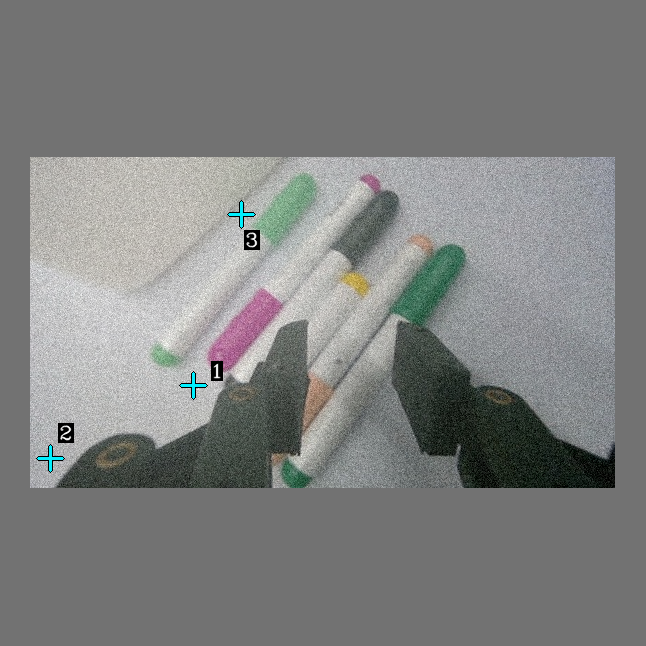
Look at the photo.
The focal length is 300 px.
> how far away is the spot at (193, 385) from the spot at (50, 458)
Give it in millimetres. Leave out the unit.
90
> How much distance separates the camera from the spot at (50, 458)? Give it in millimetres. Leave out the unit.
165
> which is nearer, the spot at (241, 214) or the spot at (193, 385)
spot at (193, 385)
